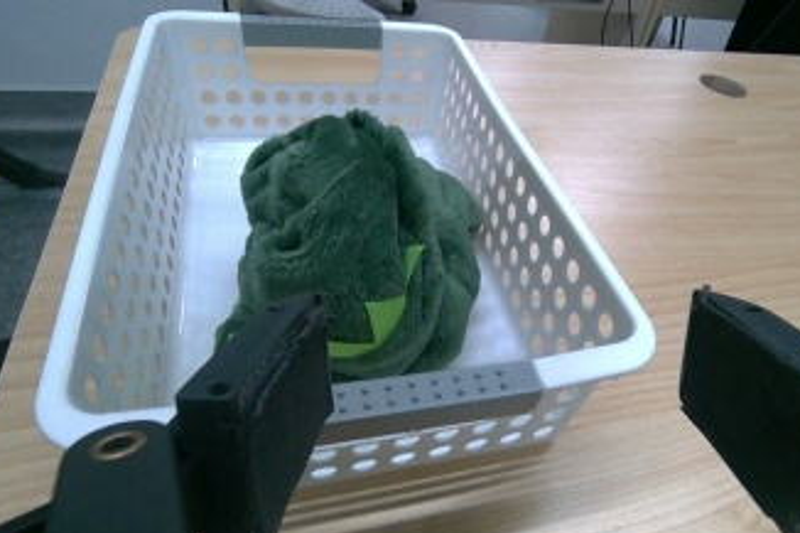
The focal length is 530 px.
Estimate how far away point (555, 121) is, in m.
0.425
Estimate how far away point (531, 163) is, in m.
0.233
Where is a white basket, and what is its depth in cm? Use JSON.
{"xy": [560, 332], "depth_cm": 21.9}
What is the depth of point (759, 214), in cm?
37.5
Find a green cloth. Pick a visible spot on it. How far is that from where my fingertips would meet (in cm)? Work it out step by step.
Where the fingertips would meet: at (497, 330), depth ≈ 11.4 cm
Green cloth: at (361, 217), depth ≈ 16.7 cm
Ahead = object depth − fingertip depth = 16.7 − 11.4 = 5.3 cm
Right of the fingertips ≈ -3.8 cm
Down from the fingertips ≈ -3.2 cm
Straight-line distance = √(ahead² + right² + down²) = √(5.3² + (-3.8)² + (-3.2)²) = 7.3 cm
